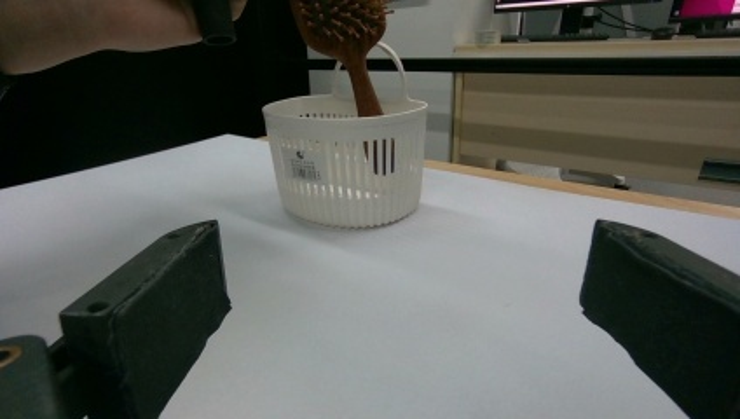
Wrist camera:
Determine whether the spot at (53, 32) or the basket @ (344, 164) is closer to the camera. The spot at (53, 32).
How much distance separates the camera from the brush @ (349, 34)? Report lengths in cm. 32.6 centimetres.
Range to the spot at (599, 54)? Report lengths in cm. 115.5 centimetres.
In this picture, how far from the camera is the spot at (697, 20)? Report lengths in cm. 126.8 centimetres.
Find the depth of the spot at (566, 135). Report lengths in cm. 132.9 centimetres.
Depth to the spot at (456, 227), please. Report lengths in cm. 34.4 centimetres.
